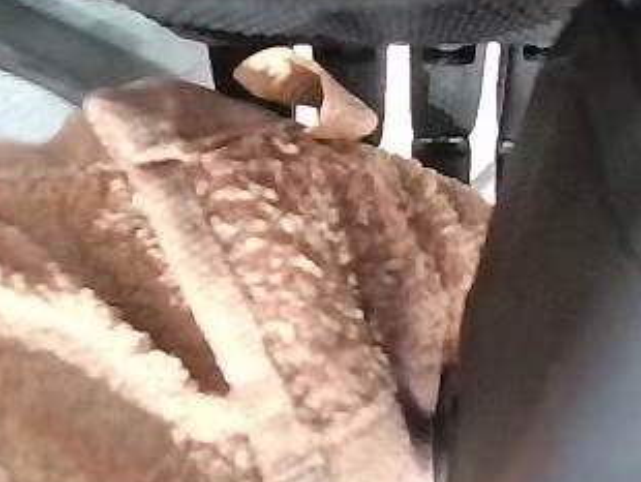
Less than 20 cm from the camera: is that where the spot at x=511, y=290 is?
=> yes
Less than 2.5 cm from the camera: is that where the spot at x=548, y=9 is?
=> no
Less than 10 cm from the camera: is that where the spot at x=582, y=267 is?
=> yes
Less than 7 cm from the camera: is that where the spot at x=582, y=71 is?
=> yes
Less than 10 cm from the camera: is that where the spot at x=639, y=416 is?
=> yes
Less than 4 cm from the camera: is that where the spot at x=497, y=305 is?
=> no
